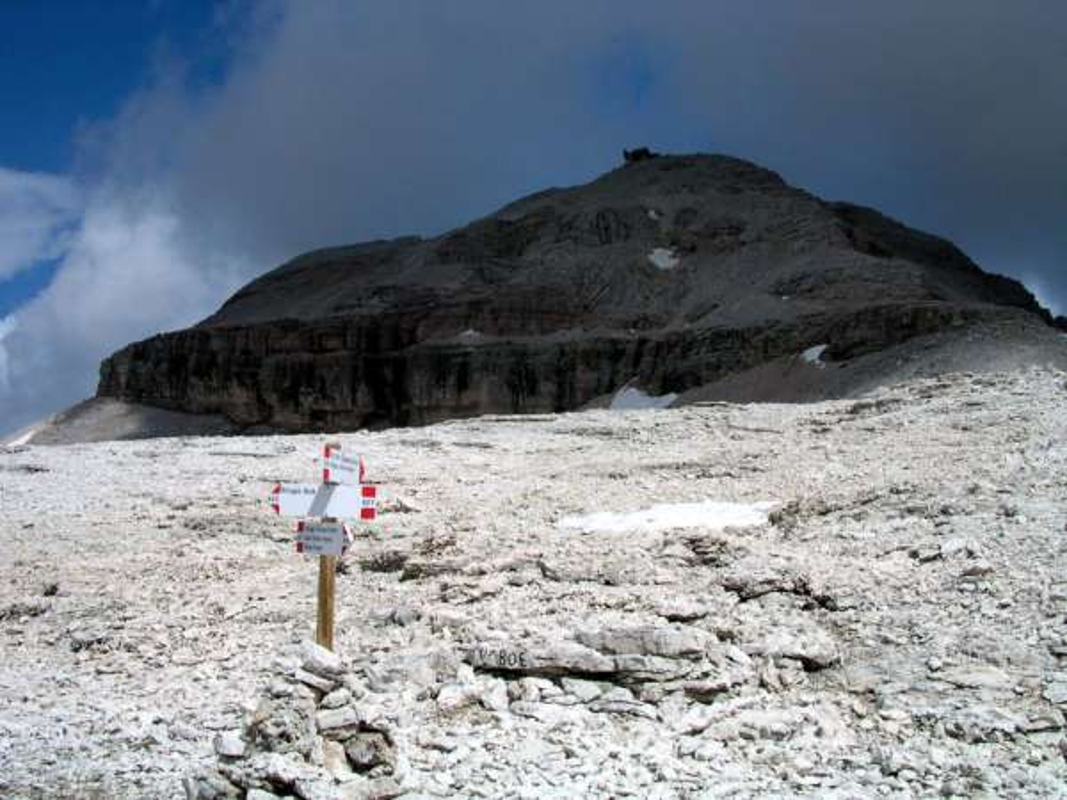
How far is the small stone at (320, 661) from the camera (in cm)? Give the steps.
Edges: (302, 653), (345, 673)
Real size ≈ 27.1 cm
Apparent size = √((345 − 302)² + (673 − 653)²) = 47 px
Focal length ≈ 1020 px
Depth = focal length × real size / apparent size = 1020 × 27.1 / 47 = 588.1 cm
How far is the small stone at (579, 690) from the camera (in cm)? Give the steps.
Edges: (561, 685), (603, 691)
Real size ≈ 26.8 cm
Apparent size = √((603 − 561)² + (691 − 685)²) = 42 px
Depth = focal length × real size / apparent size = 1020 × 26.8 / 42 = 650.9 cm
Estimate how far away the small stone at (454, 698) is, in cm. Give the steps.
Edges: (436, 700), (477, 694)
Real size ≈ 26.1 cm
Apparent size = √((477 − 436)² + (700 − 694)²) = 41 px
Depth = focal length × real size / apparent size = 1020 × 26.1 / 41 = 649.3 cm
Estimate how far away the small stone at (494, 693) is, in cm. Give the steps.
Edges: (494, 678), (494, 711)
Real size ≈ 20.5 cm
Apparent size = 711 − 678 = 33 px
Depth = focal length × real size / apparent size = 1020 × 20.5 / 33 = 633.6 cm
